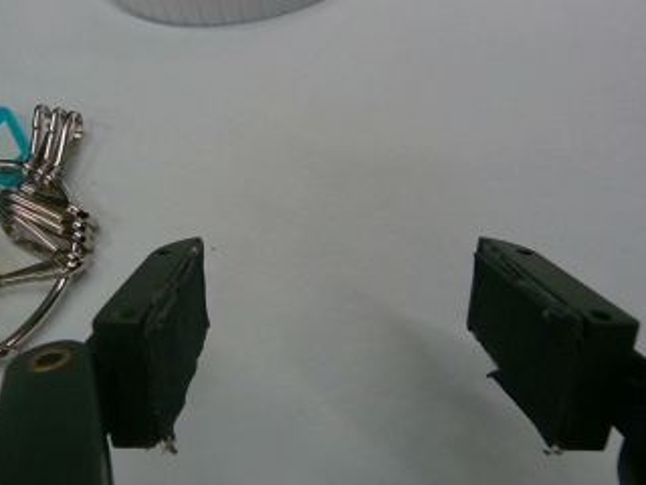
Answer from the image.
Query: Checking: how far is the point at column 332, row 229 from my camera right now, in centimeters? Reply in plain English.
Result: Relative to the camera, the point at column 332, row 229 sits at a depth of 15.0 centimeters.
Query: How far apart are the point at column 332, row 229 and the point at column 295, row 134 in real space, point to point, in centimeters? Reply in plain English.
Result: Straight-line distance, the point at column 332, row 229 to the point at column 295, row 134: 4.7 centimeters.
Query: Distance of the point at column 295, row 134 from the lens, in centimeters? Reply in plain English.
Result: The camera is separated from the point at column 295, row 134 by 17.4 centimeters.
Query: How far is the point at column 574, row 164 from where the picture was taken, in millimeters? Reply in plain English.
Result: The depth of the point at column 574, row 164 is 158 millimeters.
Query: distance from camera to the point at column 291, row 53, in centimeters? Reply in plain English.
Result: Relative to the camera, the point at column 291, row 53 sits at a depth of 20.0 centimeters.
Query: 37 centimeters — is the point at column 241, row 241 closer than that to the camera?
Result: Yes.
